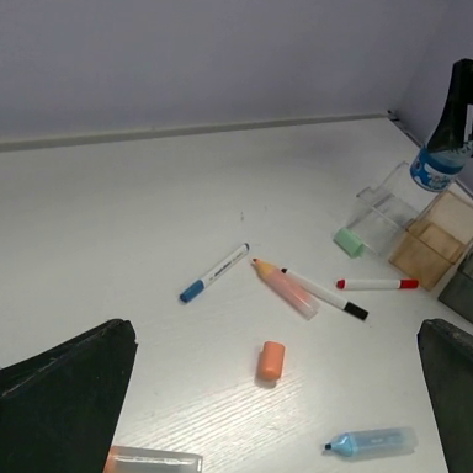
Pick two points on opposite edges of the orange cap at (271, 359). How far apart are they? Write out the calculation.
Actual size ≈ 4.0 cm
Opposite edges: (268, 381), (274, 343)
Size in pixels = √((274 - 268)² + (381 - 343)²) = 38 px
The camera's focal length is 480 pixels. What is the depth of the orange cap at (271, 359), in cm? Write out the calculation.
Depth = focal length × actual size / size in pixels = 480 × 4.0 / 38 = 50.5 cm
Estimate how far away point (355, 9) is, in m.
0.782
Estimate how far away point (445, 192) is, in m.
0.729
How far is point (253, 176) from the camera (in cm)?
71.8
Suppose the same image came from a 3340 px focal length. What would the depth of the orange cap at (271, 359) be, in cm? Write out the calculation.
Depth = focal length × actual size / size in pixels = 3340 × 4.0 / 38 = 351.6 cm
